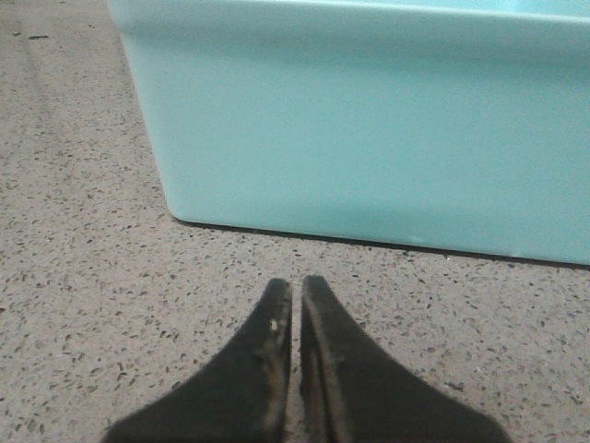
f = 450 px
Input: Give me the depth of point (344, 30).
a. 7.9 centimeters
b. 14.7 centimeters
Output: b
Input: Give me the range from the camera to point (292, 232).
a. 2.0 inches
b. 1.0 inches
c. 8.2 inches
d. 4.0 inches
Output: c
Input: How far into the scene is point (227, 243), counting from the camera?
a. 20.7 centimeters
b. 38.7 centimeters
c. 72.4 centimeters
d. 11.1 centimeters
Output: a
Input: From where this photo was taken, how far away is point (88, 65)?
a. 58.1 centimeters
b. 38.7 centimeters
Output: b
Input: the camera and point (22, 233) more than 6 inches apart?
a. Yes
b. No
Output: a
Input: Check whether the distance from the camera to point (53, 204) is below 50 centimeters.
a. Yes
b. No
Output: a
